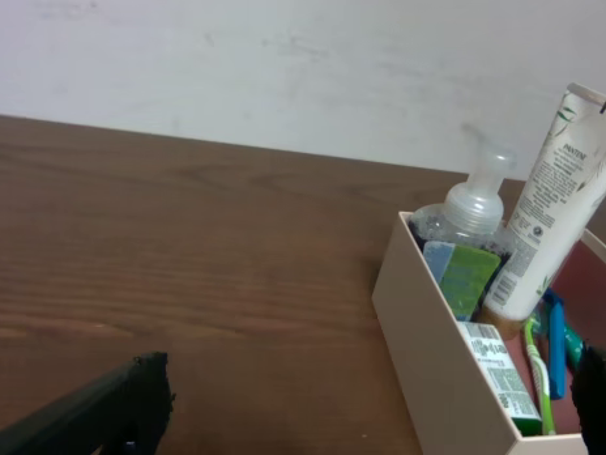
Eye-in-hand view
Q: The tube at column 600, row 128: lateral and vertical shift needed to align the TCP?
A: 16.1 centimeters right, 0.2 centimeters up.
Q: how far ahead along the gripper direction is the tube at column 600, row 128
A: 21.3 centimeters.
